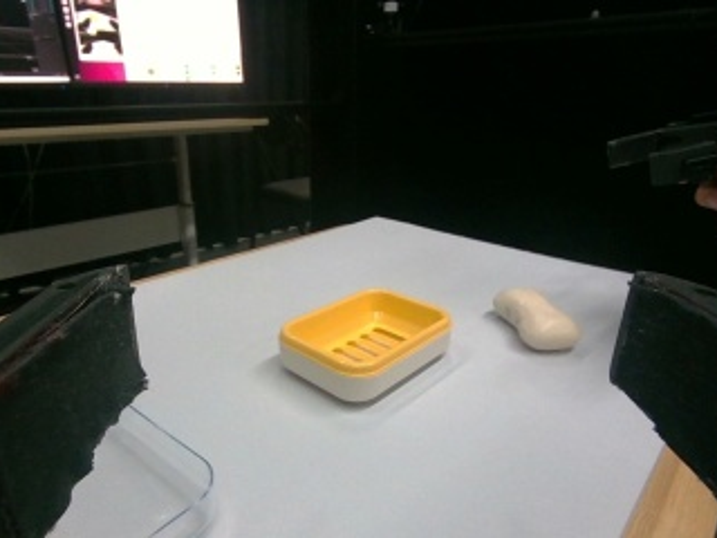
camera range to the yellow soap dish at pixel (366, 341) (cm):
42
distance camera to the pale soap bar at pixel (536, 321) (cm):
42
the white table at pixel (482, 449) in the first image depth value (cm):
31
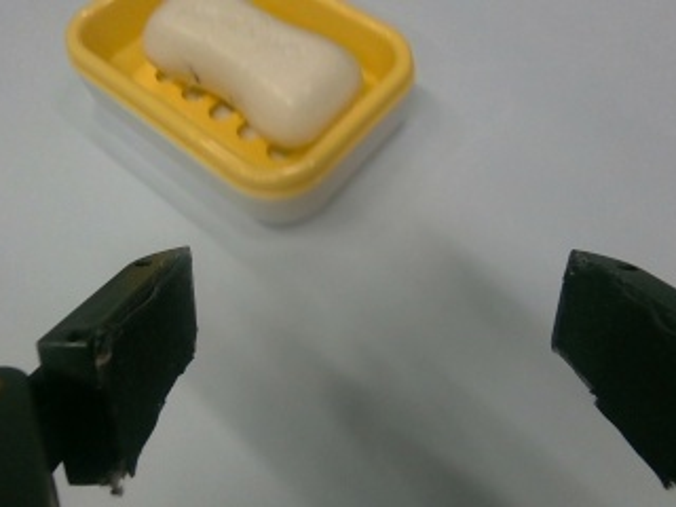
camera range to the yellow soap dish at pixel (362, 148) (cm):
18
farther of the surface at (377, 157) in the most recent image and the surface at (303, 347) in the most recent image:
surface at (377, 157) in the most recent image
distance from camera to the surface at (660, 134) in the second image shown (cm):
21
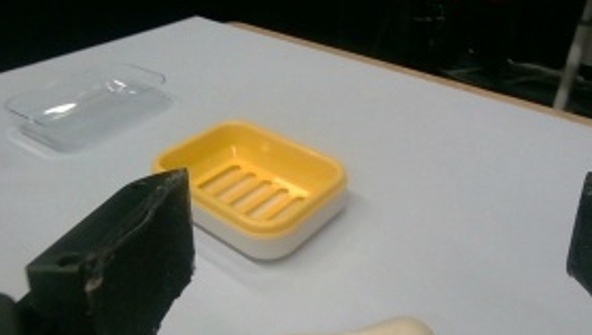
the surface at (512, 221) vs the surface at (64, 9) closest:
surface at (512, 221)
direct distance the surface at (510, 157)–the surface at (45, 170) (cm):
40
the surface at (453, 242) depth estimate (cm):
31
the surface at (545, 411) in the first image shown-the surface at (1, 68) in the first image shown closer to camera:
surface at (545, 411) in the first image shown
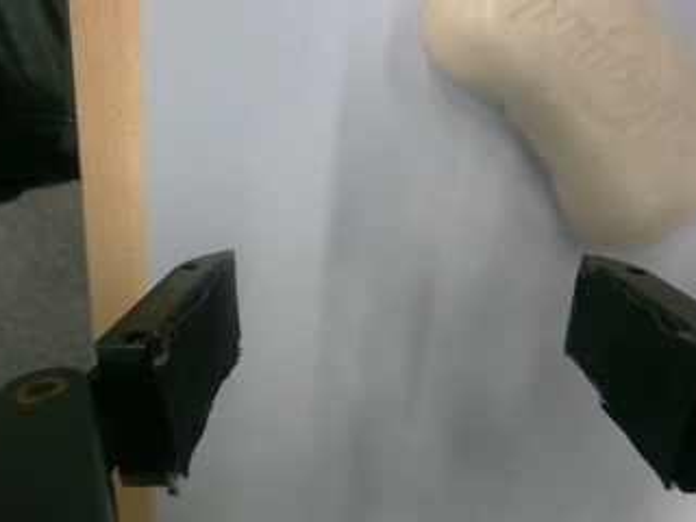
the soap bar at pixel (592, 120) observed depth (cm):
11
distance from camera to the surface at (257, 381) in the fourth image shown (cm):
17
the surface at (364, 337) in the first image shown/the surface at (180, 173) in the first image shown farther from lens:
surface at (180, 173) in the first image shown
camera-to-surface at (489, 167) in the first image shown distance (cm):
99
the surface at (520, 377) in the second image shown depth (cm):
16
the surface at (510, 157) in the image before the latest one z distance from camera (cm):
40
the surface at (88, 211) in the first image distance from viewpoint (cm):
176
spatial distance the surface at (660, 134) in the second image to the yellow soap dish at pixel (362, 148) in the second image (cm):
14
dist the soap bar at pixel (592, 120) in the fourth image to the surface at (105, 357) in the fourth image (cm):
11
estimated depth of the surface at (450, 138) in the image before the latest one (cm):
43
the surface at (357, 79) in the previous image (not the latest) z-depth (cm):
55
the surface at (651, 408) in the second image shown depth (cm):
7
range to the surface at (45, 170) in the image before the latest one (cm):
41
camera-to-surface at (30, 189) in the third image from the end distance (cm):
19
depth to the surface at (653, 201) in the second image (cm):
19
